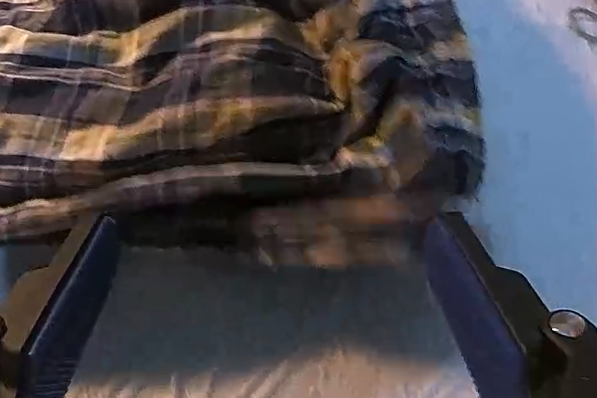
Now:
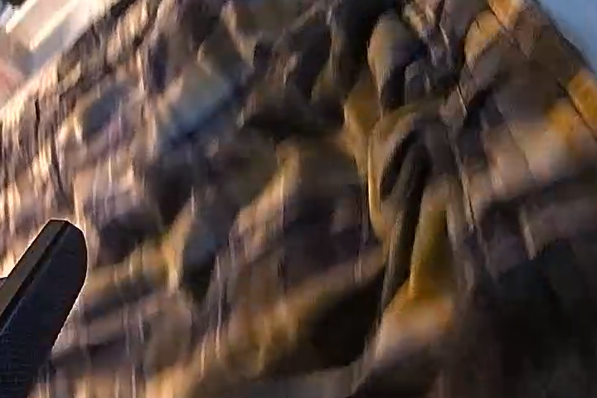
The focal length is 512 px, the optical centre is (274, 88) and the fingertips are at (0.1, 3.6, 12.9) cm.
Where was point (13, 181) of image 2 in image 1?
out of view
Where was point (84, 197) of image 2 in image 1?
out of view
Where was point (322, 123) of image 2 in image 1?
[299, 12]
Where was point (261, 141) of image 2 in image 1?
out of view
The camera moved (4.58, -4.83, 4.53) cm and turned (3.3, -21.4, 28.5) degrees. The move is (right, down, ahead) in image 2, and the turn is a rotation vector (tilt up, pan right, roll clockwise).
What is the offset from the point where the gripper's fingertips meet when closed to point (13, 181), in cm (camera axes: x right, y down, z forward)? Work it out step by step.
Same point in image 1: out of view, so can't triangulate
Depth ~ 25.9 cm
Right of the camera ~ -14.7 cm
Down from the camera ~ 5.3 cm
From the fingertips = (right, down, depth) - fingertips = (-14.7, 5.3, 25.9) - (0.1, 3.6, 12.9) = (-14.8, 1.7, 13.0) cm
Between the fingers? no
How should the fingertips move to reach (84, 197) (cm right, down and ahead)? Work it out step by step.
Same point in image 1: out of view, so can't triangulate
Depth ~ 19.3 cm
Right of the camera ~ -7.7 cm
Down from the camera ~ 4.4 cm
From the fingertips = (right, down, depth) - fingertips = (-7.7, 4.4, 19.3) - (0.1, 3.6, 12.9) = (-7.8, 0.8, 6.4) cm
Between the fingers? no
